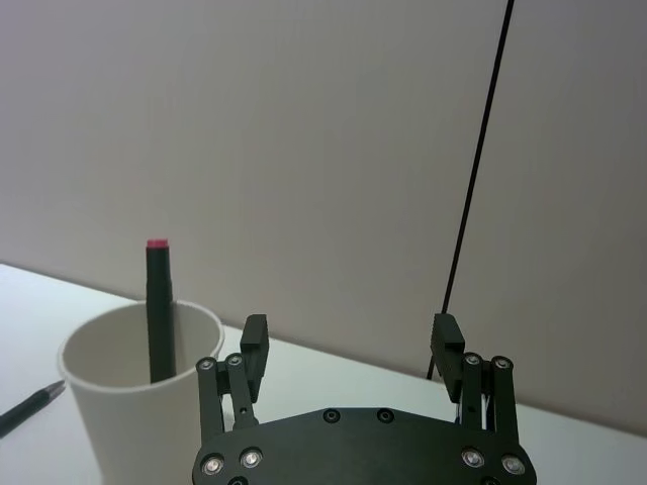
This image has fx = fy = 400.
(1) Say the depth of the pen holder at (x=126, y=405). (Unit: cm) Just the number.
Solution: 19.7
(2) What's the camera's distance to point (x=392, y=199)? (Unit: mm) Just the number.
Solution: 345
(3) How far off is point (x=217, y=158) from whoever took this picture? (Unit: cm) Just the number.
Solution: 38.2
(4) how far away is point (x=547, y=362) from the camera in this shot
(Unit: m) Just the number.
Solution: 0.353
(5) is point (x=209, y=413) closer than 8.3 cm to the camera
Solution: no
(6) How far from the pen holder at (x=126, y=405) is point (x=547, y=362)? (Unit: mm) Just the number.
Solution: 338
